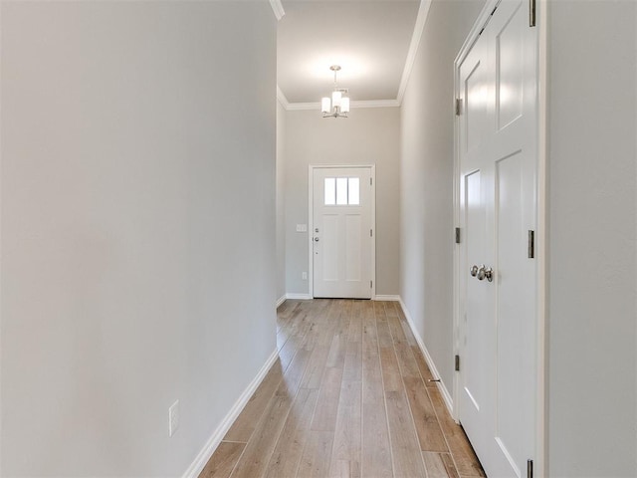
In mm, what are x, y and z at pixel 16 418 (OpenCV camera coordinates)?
(-646, 384, 772)

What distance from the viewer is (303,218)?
18.0ft

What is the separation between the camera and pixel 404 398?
7.45 ft

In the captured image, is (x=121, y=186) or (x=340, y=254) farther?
(x=340, y=254)

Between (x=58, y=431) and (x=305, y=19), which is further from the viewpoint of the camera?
(x=305, y=19)

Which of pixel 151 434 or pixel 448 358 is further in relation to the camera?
pixel 448 358

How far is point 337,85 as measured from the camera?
185 inches

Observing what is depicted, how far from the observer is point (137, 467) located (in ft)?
3.83

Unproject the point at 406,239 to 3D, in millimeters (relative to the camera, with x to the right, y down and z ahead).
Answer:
(1085, 6, 4449)

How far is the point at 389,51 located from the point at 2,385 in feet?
13.3

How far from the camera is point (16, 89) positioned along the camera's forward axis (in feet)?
2.49

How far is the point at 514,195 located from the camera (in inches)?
49.8

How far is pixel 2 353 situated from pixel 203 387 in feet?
3.37

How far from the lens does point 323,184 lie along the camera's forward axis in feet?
17.8

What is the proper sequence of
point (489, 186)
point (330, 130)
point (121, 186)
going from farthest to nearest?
point (330, 130) → point (489, 186) → point (121, 186)

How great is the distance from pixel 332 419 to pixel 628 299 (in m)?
1.68

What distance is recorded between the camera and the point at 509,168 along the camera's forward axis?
1306 millimetres

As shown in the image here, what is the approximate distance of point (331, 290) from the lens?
5465 millimetres

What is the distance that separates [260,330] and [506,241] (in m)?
1.79

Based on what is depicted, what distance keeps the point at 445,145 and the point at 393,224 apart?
308cm

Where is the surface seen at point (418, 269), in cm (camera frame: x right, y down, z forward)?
(96, 29, 348)

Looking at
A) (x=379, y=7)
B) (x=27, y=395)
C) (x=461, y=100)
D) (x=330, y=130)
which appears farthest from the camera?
(x=330, y=130)

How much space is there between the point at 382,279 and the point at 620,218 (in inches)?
185
